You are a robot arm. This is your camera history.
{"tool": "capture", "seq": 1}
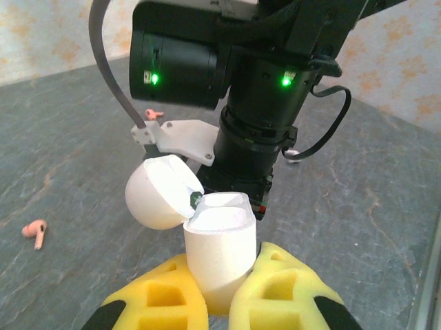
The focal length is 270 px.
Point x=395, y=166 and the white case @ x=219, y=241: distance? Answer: approx 0.523 meters
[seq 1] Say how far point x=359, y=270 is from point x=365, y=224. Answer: They're about 0.079 meters apart.
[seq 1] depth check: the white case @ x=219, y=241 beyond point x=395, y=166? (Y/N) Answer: N.
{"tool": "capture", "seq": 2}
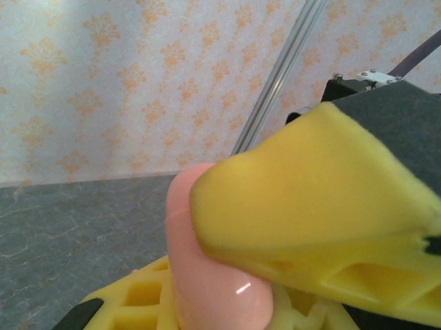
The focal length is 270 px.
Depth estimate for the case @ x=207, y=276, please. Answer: Depth: 0.052 meters.
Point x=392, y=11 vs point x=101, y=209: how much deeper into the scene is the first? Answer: Estimated 0.104 meters.
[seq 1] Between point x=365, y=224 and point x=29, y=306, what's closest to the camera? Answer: Point x=29, y=306, it seems.
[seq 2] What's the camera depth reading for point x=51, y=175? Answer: Maybe 0.502 meters.
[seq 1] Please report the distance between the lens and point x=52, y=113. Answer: 0.457 meters.
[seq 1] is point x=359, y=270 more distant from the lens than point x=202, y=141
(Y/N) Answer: Y.
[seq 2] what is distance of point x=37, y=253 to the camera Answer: About 0.369 meters from the camera.
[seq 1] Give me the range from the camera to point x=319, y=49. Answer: Estimated at 0.152 meters.
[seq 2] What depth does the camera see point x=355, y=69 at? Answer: Roughly 0.649 meters.
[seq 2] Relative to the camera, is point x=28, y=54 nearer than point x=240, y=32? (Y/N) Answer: Y.
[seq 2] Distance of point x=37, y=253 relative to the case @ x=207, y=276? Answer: It comes to 0.413 meters.
